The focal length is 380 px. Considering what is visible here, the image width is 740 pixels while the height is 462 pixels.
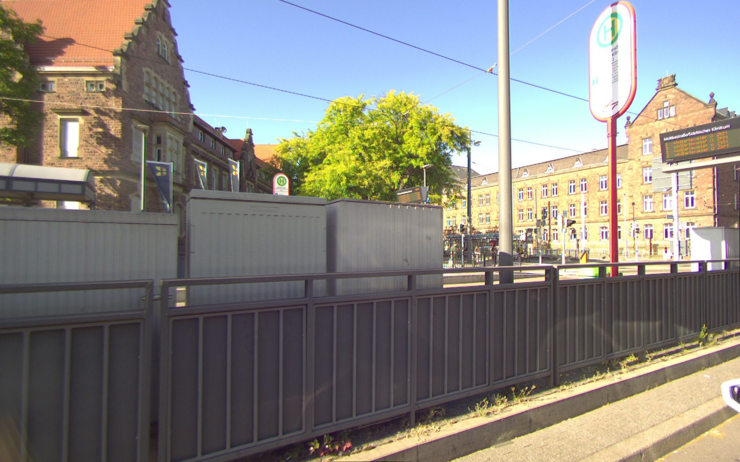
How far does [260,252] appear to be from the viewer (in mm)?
2088

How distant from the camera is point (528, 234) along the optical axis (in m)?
57.1

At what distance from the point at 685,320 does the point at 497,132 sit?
3.43 metres

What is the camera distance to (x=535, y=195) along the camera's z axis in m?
68.8

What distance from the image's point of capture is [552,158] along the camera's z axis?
67041mm

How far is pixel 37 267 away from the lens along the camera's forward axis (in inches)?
63.0

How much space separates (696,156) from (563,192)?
205ft

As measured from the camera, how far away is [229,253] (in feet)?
6.61

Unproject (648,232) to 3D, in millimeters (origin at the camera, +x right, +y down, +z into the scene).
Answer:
(41041, -224, 56491)

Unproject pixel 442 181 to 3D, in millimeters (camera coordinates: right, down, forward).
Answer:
(5459, -3910, 29782)

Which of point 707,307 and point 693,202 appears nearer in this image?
point 707,307

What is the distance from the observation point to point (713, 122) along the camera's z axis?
7.06m

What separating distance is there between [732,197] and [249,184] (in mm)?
65058

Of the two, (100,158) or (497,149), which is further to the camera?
(100,158)

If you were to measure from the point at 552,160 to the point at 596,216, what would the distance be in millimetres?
12748

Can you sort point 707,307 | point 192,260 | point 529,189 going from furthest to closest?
point 529,189
point 707,307
point 192,260

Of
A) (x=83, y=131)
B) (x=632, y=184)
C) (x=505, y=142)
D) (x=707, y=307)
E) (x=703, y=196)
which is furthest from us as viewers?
(x=632, y=184)

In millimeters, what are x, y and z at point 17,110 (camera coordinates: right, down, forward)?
(-19633, -6544, 20974)

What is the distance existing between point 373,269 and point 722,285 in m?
5.31

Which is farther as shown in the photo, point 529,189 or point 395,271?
point 529,189

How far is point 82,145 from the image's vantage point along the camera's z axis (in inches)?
984

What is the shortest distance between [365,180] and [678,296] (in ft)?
71.0

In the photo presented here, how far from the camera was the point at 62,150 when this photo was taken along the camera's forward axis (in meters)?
25.3
